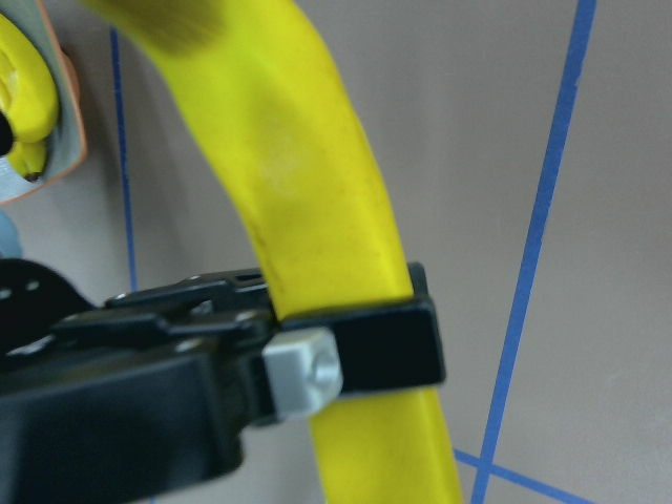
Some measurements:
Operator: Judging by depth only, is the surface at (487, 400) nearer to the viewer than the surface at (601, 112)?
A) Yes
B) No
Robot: B) No
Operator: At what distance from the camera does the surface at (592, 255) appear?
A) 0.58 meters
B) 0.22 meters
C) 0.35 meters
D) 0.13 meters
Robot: C) 0.35 meters
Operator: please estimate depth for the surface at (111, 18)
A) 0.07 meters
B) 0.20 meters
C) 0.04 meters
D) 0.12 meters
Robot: D) 0.12 meters
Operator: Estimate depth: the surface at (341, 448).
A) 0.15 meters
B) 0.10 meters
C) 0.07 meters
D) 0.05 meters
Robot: A) 0.15 meters
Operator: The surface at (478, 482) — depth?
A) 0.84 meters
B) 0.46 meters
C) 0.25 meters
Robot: B) 0.46 meters
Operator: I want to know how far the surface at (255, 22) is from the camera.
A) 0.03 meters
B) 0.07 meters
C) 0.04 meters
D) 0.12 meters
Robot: D) 0.12 meters
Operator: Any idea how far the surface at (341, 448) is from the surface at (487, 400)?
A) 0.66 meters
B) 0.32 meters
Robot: B) 0.32 meters
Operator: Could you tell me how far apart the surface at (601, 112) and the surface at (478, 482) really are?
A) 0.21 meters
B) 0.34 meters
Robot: B) 0.34 meters
